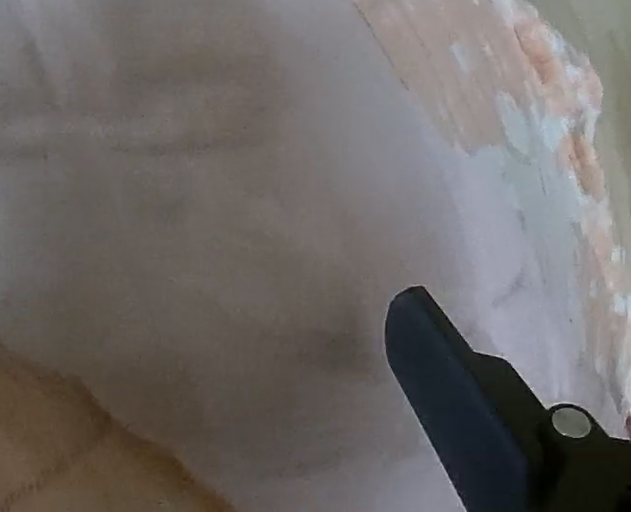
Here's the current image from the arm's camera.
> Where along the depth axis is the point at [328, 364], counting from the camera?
About 13.9 cm.
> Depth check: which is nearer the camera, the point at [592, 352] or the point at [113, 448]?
Closer: the point at [113, 448]
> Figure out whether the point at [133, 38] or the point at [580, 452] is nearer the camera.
The point at [580, 452] is in front.
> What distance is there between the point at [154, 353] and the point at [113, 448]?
It comes to 3.2 cm.
